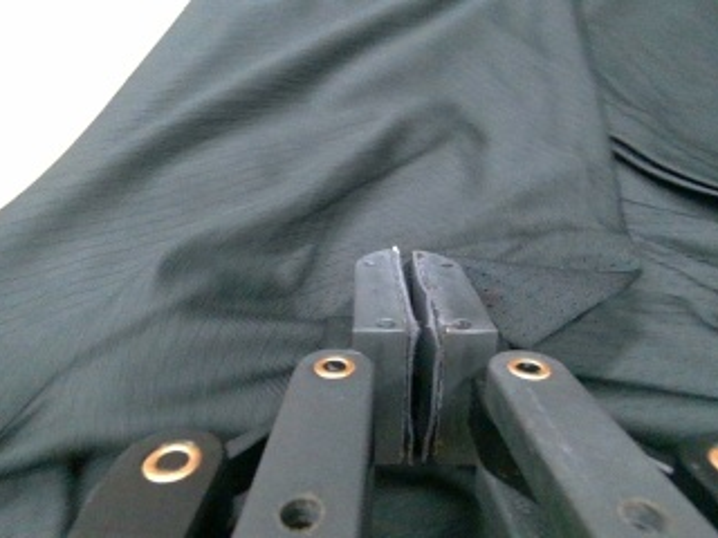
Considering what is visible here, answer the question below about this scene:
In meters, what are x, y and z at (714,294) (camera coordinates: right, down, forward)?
(0.090, 0.007, 0.122)

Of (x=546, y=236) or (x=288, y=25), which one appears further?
(x=288, y=25)

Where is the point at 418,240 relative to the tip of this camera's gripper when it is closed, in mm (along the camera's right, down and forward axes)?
(7, -16, 30)

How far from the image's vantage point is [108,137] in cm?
17.3

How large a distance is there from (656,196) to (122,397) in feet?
0.532

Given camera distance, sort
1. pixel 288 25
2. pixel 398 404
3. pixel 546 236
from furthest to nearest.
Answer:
1. pixel 288 25
2. pixel 546 236
3. pixel 398 404

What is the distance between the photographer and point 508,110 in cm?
17.4

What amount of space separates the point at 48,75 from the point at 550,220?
0.205m

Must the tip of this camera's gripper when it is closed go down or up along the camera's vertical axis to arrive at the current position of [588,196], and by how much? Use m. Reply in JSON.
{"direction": "up", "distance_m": 0.030}

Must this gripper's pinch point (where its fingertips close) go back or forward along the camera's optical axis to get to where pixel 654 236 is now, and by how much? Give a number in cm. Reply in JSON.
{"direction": "forward", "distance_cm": 2.6}

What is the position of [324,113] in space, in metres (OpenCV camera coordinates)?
(-0.013, -0.057, 0.179)

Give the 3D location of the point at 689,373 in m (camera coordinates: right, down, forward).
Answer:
(0.072, 0.023, 0.105)

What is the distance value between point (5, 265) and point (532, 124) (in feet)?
0.574

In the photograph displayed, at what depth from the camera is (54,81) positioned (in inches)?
7.78

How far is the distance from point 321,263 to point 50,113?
0.130m

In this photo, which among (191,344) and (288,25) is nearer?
(191,344)

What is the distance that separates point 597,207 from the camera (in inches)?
5.71

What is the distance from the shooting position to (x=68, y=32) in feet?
0.714

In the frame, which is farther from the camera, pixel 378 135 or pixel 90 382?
pixel 378 135

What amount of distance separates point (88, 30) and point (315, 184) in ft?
0.478

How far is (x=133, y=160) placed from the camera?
0.168 meters

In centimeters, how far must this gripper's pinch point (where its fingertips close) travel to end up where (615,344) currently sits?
5.1

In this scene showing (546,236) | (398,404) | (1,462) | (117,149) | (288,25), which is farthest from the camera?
(288,25)

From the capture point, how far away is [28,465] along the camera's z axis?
10.3 cm

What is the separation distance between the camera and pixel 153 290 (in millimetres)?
129

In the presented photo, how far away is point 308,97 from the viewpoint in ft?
0.604
